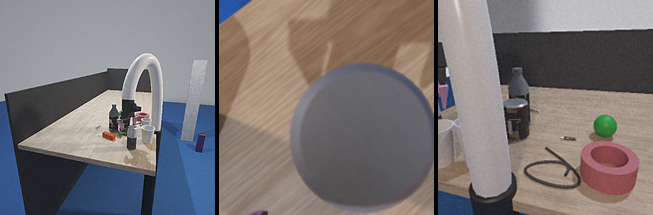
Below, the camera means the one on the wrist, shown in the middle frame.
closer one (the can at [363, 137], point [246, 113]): the can at [363, 137]
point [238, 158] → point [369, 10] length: 17 cm
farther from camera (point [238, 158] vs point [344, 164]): point [238, 158]
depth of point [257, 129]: 22 cm
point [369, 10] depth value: 23 cm
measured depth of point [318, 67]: 22 cm
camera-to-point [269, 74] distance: 22 cm
